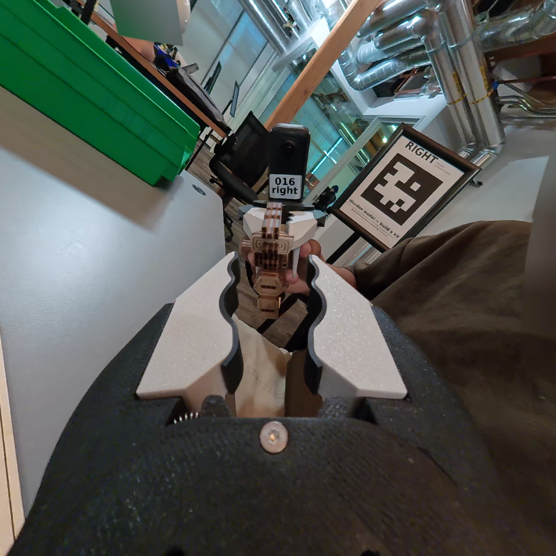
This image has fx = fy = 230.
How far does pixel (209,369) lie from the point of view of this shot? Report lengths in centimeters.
About 7 cm.
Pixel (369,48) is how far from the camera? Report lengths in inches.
It's about 112 in away.
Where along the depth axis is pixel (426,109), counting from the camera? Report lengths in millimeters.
Approximately 2740 mm.
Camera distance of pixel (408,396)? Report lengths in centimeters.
Close to 6 cm.
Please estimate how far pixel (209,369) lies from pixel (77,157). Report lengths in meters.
Around 0.35 m.
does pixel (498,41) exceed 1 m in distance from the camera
yes
